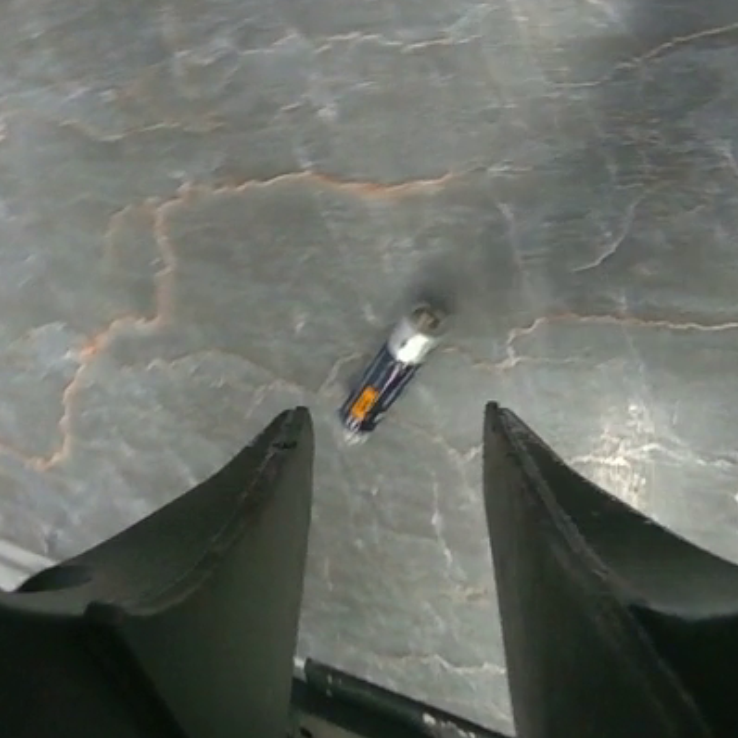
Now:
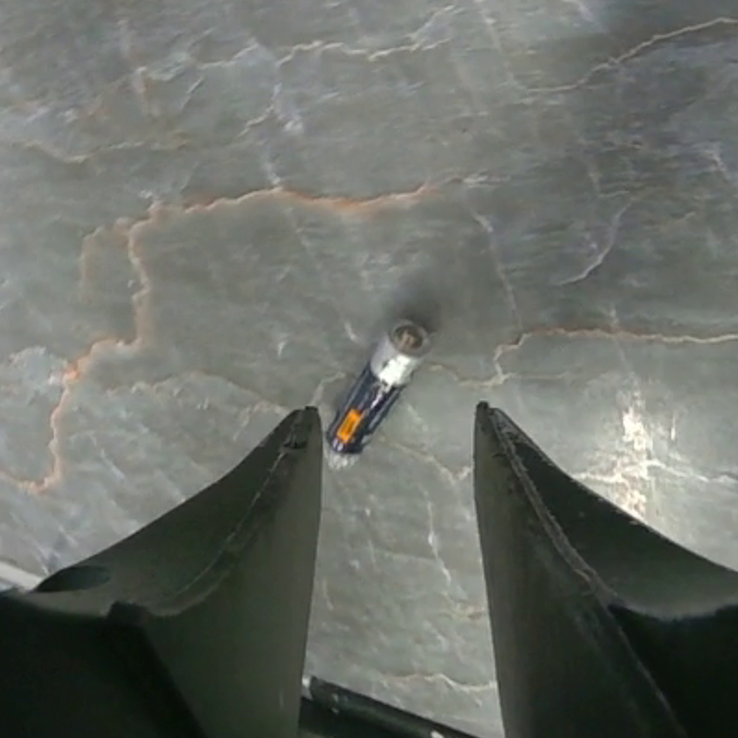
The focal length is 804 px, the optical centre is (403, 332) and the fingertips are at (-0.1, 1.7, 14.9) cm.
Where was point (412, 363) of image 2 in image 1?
[429, 342]
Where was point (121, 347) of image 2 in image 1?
[140, 324]
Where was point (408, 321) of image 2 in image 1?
[426, 303]
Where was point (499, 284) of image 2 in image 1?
[516, 270]
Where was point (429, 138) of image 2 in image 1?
[457, 127]
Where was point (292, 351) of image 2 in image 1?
[310, 331]
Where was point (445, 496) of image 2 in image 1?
[452, 476]
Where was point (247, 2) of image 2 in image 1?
out of view
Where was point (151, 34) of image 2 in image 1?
[194, 20]
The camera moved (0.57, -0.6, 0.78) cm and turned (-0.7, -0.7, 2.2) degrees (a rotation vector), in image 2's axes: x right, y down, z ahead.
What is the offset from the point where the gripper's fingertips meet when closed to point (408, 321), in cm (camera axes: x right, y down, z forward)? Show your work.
Same point in image 1: (426, 303)
Lens distortion: small
With the camera's turn undone = (426, 303) rotated by (0.7, 0.7, -2.2) degrees = (435, 292)
Disparity in y = 292 - 321 = -29 px
Pixels from centre = 292 - 332 = -40 px
Depth = (focal length * move down - pixels from centre * move ahead) / disparity = (804 * (-0.6) - (-40) * 0.78) / (-29) = (-482.4 - (-31.2)) / (-29) = -451.2 / (-29) = 15.6 cm
Right of the camera = (x - centre x) * depth / focal length = (408 - 403) * 15.6 / 804 = 0.1 cm
Down from the camera = (y - centre y) * depth / focal length = (321 - 332) * 15.6 / 804 = -0.2 cm
Offset = (right, down, depth) - fingertips = (0.1, -0.2, 15.6) - (-0.1, 1.7, 14.9) = (0.2, -1.9, 0.7) cm
Between the fingers? no
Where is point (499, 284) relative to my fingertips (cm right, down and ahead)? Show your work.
Same point in image 1: (516, 270)
Lens distortion: small
With the camera's turn undone = (516, 270) rotated by (0.7, 0.7, -2.2) degrees = (523, 255)
Disparity in y = 255 - 284 = -29 px
Pixels from centre = 255 - 332 = -77 px
Depth = (focal length * move down - pixels from centre * move ahead) / disparity = (804 * (-0.6) - (-77) * 0.78) / (-29) = (-482.4 - (-60.06)) / (-29) = -422.34 / (-29) = 14.6 cm
Right of the camera = (x - centre x) * depth / focal length = (499 - 403) * 14.6 / 804 = 1.7 cm
Down from the camera = (y - centre y) * depth / focal length = (284 - 332) * 14.6 / 804 = -0.9 cm
Offset = (right, down, depth) - fingertips = (1.7, -0.9, 14.6) - (-0.1, 1.7, 14.9) = (1.8, -2.6, -0.3) cm
Between the fingers? no
